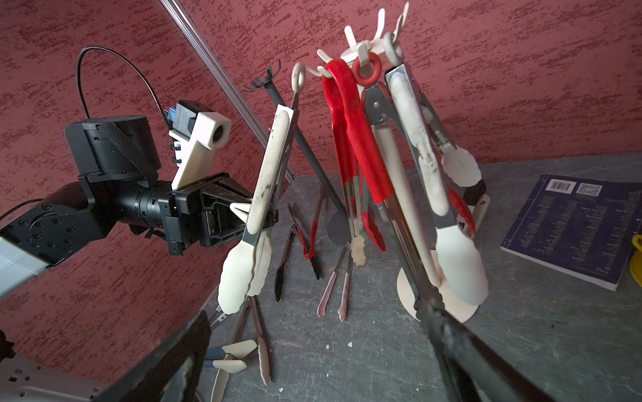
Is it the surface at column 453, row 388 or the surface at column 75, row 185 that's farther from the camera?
The surface at column 75, row 185
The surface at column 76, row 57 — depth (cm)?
56.4 cm
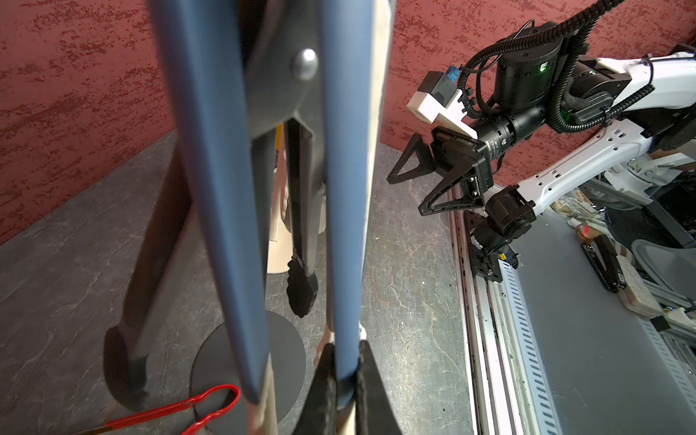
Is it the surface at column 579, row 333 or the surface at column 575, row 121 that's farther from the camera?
The surface at column 579, row 333
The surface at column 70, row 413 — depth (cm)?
25.7 cm
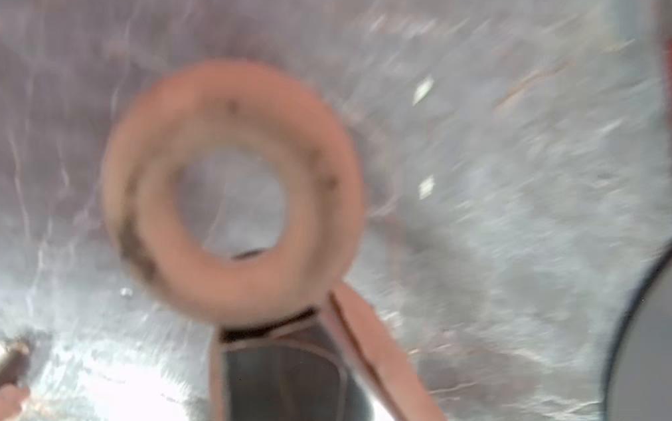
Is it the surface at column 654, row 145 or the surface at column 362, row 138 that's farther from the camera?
The surface at column 654, row 145
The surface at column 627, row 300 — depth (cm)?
21.0 cm
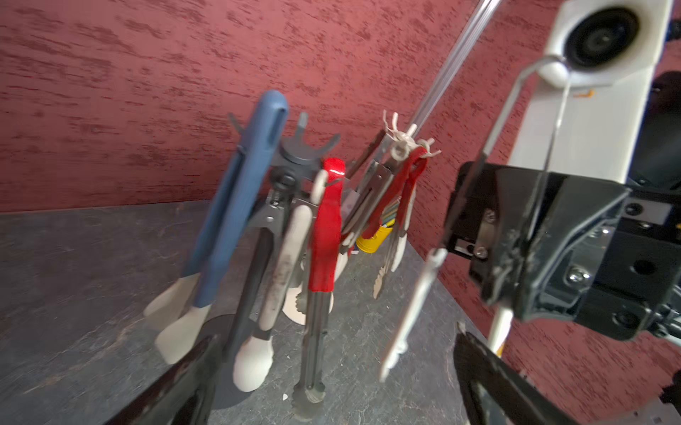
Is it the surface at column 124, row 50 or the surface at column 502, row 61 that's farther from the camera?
The surface at column 502, row 61
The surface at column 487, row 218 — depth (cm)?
14.2 cm
